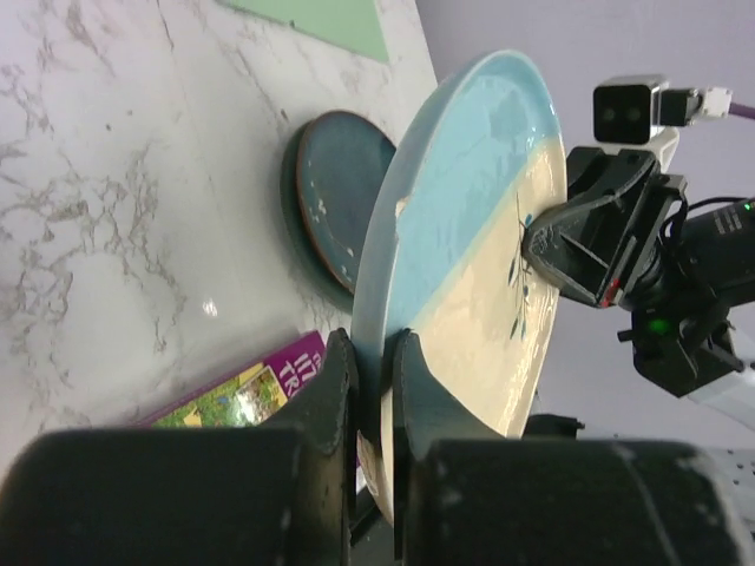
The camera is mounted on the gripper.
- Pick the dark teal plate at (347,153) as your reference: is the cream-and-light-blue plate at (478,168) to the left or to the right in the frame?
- right
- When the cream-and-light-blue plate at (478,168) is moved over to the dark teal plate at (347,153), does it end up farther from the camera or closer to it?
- farther
